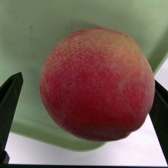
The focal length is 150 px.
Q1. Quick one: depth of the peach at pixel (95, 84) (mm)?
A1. roughly 72 mm

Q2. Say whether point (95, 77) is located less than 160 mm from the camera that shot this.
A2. yep

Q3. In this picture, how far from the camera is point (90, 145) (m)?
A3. roughly 0.184 m

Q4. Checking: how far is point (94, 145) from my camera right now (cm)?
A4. roughly 18.3 cm

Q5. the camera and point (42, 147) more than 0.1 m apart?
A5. yep

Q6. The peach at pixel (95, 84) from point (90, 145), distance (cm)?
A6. roughly 13.4 cm

